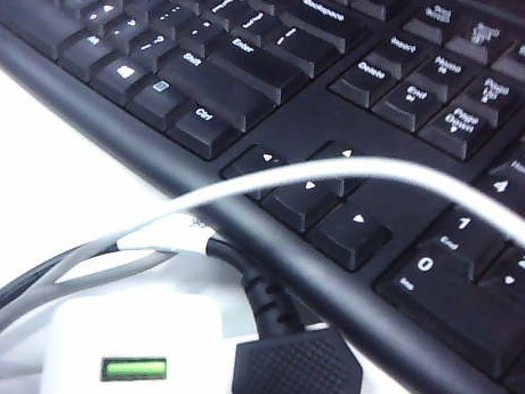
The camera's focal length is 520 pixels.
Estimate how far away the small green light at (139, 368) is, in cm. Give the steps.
Real size ≈ 1.2 cm
Opposite edges: (100, 370), (166, 368)
Size in the image = √((166 − 100)² + (370 − 368)²) = 66 px
Distance = focal length × real size ÷ size in the image = 520 × 1.2 ÷ 66 = 9.5 cm
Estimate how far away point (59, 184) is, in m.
0.234
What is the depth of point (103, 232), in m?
0.193
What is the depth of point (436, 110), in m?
0.183
